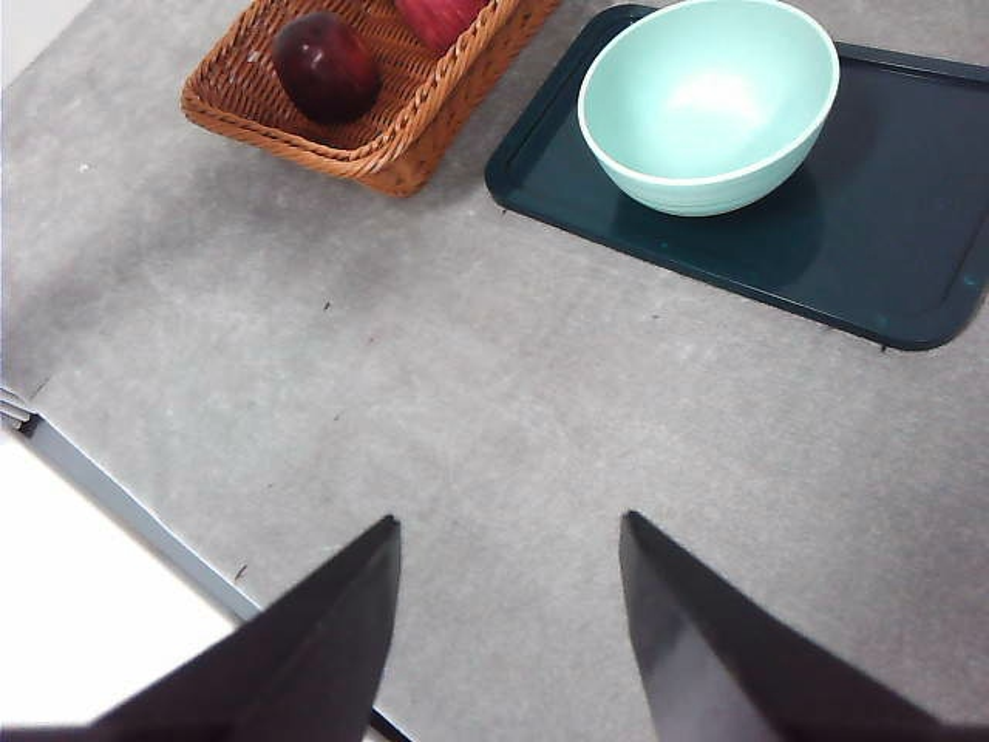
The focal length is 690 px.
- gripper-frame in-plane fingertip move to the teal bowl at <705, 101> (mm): right by 110 / up by 70
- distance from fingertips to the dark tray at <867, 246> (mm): 284
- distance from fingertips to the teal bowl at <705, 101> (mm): 339
